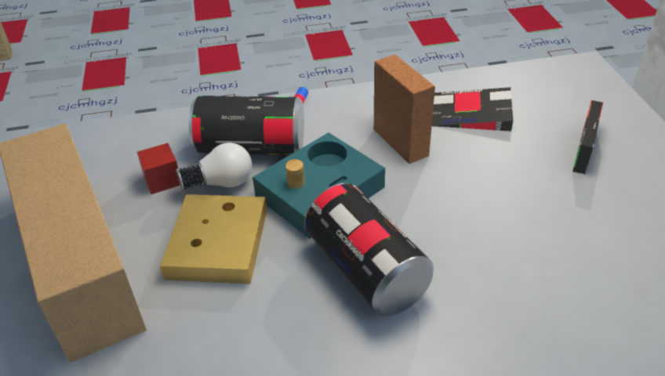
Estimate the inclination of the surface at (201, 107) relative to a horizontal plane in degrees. 18
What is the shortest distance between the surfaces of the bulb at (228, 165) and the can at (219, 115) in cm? 0.4
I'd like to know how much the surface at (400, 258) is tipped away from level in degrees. 2
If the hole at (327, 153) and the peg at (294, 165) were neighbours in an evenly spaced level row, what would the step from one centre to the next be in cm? 5.7
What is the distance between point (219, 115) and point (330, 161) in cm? 13.2
